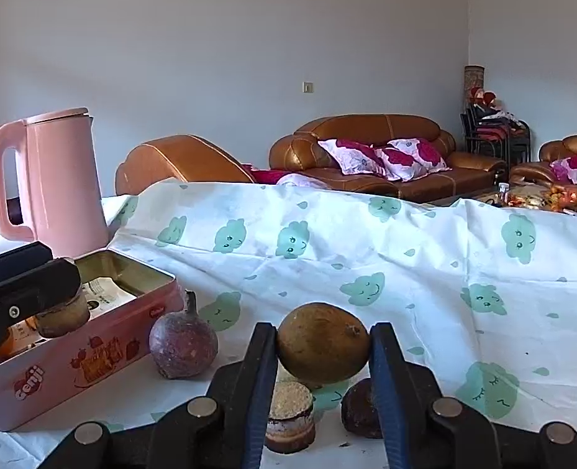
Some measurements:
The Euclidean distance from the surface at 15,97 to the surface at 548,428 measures 269 centimetres.
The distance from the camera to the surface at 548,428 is 6 centimetres.
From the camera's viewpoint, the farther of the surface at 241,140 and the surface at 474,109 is the surface at 474,109.
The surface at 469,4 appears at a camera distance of 386 centimetres.
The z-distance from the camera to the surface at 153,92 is 236 centimetres.
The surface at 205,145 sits 158 centimetres from the camera.
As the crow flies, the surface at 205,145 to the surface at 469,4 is 436 centimetres.
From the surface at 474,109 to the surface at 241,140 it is 271 centimetres.
